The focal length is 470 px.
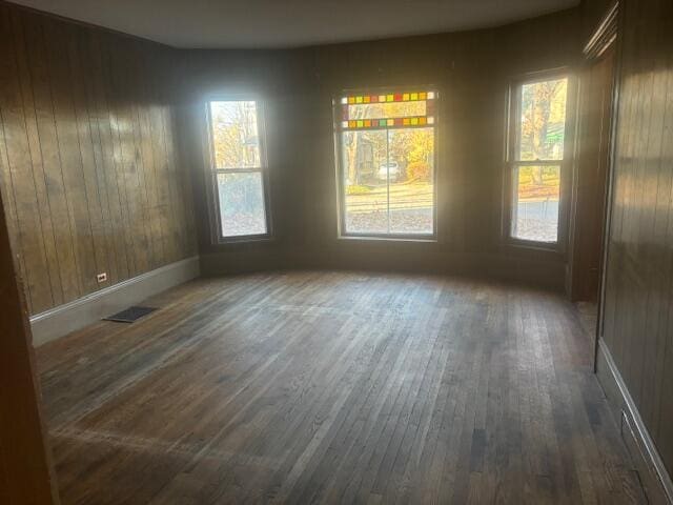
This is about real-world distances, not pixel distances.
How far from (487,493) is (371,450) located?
0.57 m

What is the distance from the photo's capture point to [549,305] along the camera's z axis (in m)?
4.30

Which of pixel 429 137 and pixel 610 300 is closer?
pixel 610 300

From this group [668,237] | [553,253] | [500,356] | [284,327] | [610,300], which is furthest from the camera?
[553,253]

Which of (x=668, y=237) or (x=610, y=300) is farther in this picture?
(x=610, y=300)

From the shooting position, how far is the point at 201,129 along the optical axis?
18.2 feet

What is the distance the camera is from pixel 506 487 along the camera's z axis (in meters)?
2.04

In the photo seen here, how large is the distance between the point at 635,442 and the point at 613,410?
16.7 inches

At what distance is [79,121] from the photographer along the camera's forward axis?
164 inches

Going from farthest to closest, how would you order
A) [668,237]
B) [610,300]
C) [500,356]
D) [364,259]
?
1. [364,259]
2. [500,356]
3. [610,300]
4. [668,237]

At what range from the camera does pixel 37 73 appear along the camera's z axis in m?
3.78

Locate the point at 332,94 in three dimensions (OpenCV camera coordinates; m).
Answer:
(-0.04, -1.86, 5.57)

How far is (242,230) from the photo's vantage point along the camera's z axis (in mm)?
5938

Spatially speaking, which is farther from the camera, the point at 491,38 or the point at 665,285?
the point at 491,38

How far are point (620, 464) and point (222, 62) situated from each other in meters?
5.27

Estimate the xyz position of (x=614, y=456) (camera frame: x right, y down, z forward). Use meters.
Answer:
(1.30, 0.95, 2.21)

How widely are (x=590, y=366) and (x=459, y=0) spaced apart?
3026mm

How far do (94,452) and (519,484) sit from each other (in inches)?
80.9

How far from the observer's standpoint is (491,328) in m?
3.83

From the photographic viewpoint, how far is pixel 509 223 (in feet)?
16.9

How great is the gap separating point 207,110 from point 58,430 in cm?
396

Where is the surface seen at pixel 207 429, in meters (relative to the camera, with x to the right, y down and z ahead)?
(-0.70, 0.96, 2.56)

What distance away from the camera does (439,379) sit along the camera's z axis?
303 centimetres
